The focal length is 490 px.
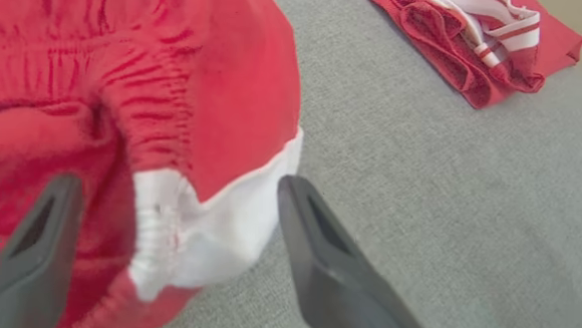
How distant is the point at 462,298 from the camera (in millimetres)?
246

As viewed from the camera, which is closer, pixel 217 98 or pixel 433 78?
pixel 217 98

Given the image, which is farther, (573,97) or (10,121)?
(573,97)

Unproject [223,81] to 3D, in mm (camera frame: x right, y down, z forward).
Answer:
(-16, -20, 118)

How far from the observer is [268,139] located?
0.126 meters

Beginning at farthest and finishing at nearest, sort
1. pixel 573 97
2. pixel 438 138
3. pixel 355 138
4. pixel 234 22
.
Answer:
pixel 573 97 > pixel 438 138 > pixel 355 138 > pixel 234 22

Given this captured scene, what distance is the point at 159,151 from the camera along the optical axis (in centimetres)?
10.0

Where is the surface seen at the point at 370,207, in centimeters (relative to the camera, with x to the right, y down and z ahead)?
(3.6, 2.0, 24.3)

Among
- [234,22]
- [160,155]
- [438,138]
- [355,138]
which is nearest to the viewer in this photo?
[160,155]

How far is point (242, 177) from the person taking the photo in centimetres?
11.7

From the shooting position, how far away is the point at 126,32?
110 millimetres

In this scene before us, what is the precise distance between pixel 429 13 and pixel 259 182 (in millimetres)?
273

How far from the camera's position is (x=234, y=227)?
11.3 cm

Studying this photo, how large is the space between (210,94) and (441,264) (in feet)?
0.566

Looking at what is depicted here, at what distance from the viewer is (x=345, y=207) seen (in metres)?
0.234

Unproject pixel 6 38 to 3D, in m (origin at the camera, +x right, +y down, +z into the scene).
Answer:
(-0.072, -0.033, 0.113)

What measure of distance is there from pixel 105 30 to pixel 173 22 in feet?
0.057

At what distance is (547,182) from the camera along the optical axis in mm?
345

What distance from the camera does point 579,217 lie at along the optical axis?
34.3cm

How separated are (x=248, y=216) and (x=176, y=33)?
1.82 inches

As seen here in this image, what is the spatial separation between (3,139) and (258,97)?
63mm

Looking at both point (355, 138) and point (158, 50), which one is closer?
point (158, 50)
